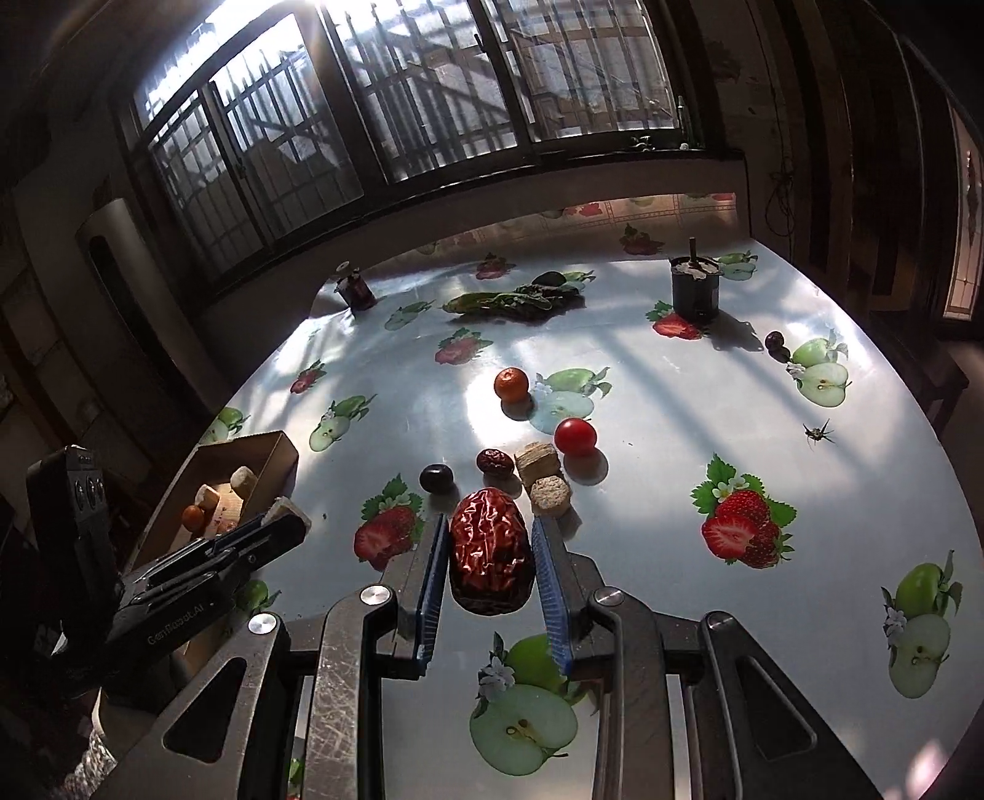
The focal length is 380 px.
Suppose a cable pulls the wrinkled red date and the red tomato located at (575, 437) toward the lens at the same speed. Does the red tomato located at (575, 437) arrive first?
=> No
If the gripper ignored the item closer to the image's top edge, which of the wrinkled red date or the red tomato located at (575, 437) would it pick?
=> The wrinkled red date
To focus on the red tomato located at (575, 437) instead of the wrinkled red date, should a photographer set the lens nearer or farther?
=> Farther
